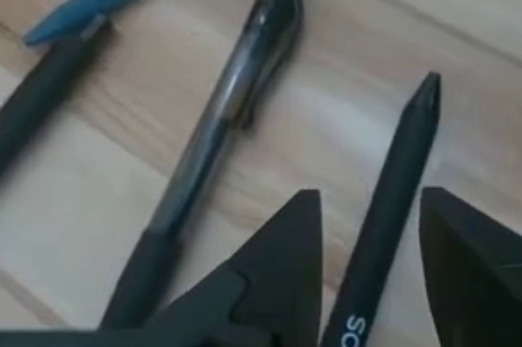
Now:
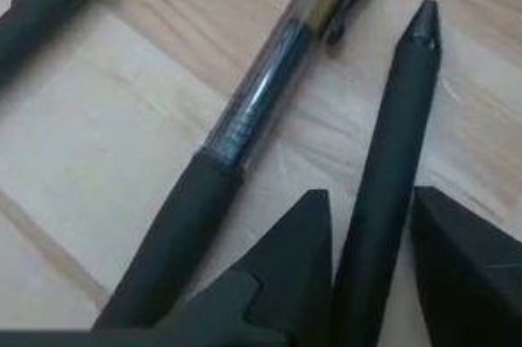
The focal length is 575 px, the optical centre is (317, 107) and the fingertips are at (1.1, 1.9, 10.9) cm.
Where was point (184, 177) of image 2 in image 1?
[138, 248]
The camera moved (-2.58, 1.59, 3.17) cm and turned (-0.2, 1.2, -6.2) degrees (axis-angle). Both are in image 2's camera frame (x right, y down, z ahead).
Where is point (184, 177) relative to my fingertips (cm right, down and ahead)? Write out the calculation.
Same point in image 1: (138, 248)
Lens distortion: small
Without the rotation = (138, 248) rotated by (0.2, -1.2, 6.2) degrees = (111, 226)
Shift in x = 111 − 184 = -73 px
Pixels from centre = 111 − 317 = -206 px
Depth = (focal length × move right − pixels from centre × move ahead) ÷ shift = (575 × (-2.58) − (-206) × 3.17) ÷ (-73) = (-1483.5 − (-653.02)) ÷ (-73) = -830.48 ÷ (-73) = 11.4 cm
Right of the camera = (x − centre x) × depth ÷ focal length = (184 − 317) × 11.4 ÷ 575 = -2.6 cm
Down from the camera = (y − centre y) × depth ÷ focal length = (177 − 107) × 11.4 ÷ 575 = 1.4 cm
Offset = (right, down, depth) − fingertips = (-2.6, 1.4, 11.4) − (1.1, 1.9, 10.9) = (-3.7, -0.5, 0.5) cm
Between the fingers? maybe
